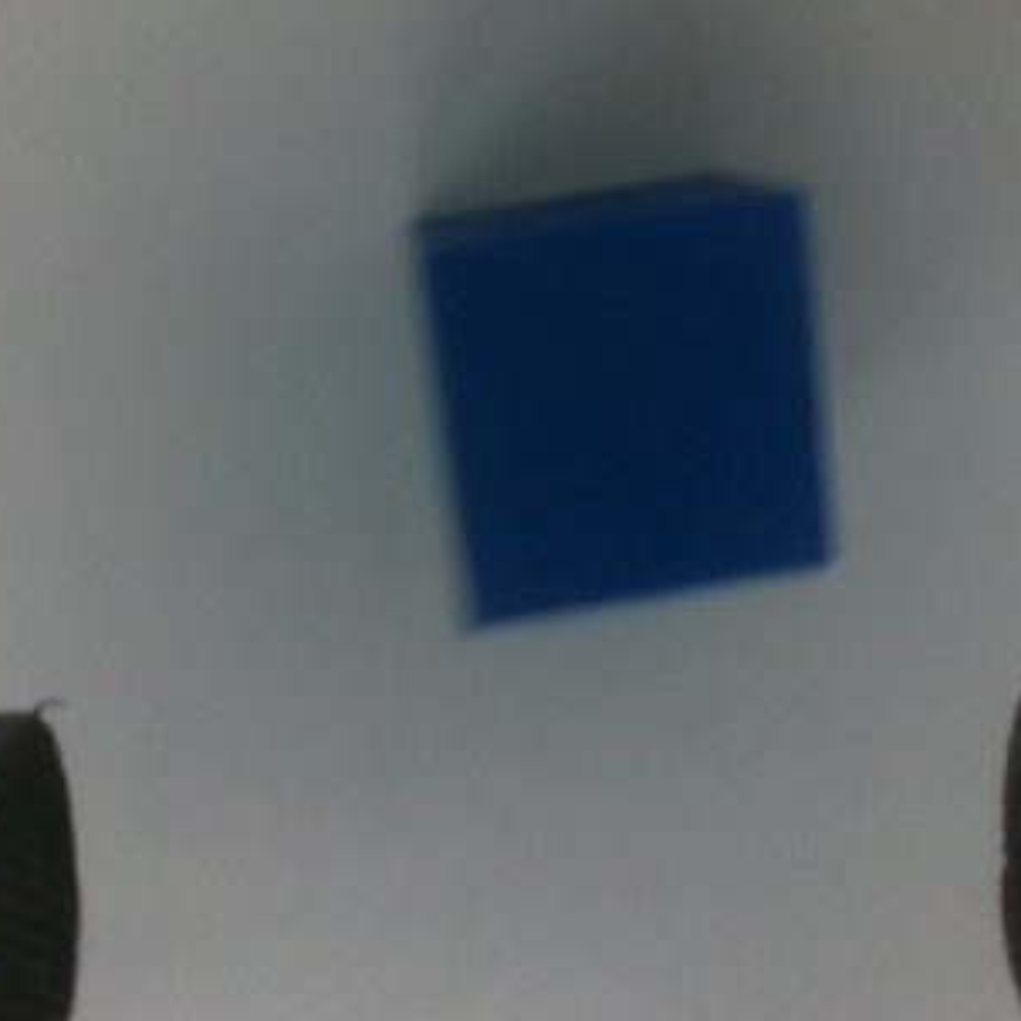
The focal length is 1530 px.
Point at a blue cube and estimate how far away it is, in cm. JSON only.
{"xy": [616, 299], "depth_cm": 19.5}
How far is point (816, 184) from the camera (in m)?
0.240
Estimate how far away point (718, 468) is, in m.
0.201
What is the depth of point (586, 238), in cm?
19.3
